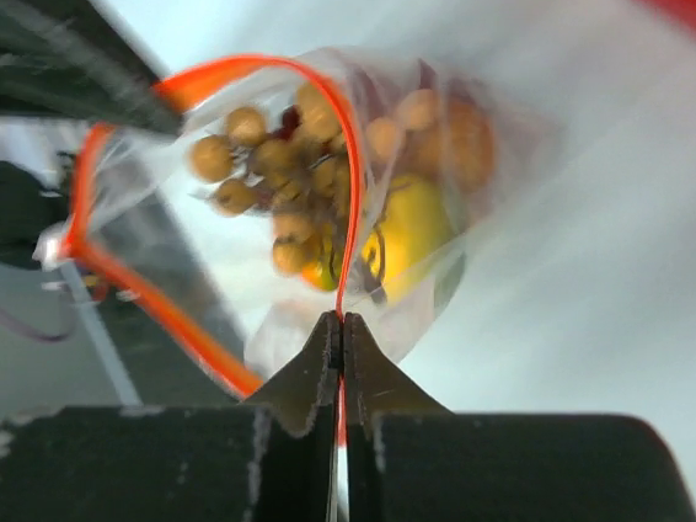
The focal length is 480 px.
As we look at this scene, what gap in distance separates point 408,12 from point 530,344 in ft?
0.880

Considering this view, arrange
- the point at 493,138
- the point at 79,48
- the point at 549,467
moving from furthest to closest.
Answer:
the point at 493,138 → the point at 79,48 → the point at 549,467

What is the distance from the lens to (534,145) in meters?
0.337

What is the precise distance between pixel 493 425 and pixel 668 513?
12 mm

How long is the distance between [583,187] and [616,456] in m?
0.327

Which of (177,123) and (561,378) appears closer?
(177,123)

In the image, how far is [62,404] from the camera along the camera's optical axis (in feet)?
1.835

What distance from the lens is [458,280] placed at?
1.165 ft

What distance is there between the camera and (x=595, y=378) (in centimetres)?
31.6

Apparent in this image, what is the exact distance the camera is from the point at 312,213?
303 millimetres

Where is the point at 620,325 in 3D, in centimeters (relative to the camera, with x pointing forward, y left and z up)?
(31.1, -17.6, -4.2)

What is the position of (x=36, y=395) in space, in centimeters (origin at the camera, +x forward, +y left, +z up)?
(56.0, 36.6, -15.8)

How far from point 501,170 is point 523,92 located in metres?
0.056

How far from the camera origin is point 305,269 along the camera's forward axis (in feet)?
1.003

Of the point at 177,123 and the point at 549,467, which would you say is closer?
the point at 549,467

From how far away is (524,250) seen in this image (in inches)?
13.32

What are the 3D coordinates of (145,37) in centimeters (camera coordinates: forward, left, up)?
(51.6, 21.7, 23.9)

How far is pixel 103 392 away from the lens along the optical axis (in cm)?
52.9

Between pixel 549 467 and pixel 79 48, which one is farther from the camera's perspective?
pixel 79 48

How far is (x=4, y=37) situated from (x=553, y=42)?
0.321 meters

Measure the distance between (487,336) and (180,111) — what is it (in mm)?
262

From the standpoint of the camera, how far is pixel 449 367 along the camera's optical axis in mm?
360

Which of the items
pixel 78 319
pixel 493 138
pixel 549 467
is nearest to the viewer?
pixel 549 467
